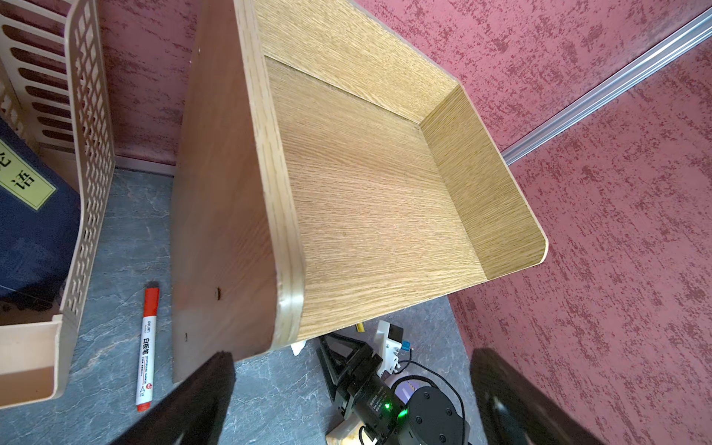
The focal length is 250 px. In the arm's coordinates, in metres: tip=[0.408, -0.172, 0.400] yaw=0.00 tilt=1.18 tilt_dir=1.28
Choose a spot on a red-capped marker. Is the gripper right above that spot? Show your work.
Red-capped marker: at (144, 388)
Going straight down, the gripper lands at: (284, 377)
Offset right in the image ~ -0.063 m
Offset up in the image ~ 0.006 m, ignoring height (the point only appears below the landing spot because of the viewpoint)
Image right, in the arm's axes = (cos(yaw), sin(yaw)) = (cos(0.00), sin(0.00)) = (1.000, 0.000)
Image up, in the arm's axes = (-sin(yaw), cos(yaw)) = (0.000, 1.000)
Move = offset right * image right + offset up * image up = -0.063 * (1.000, 0.000) + 0.006 * (0.000, 1.000) = (-0.063, 0.006) m
New position = tip + move = (0.408, -0.172) + (-0.063, 0.006) = (0.345, -0.166) m
Distance to move = sqrt((-0.063)**2 + 0.006**2) = 0.063 m
Lined up (within 0.02 m)? 0.063 >= 0.02, so no
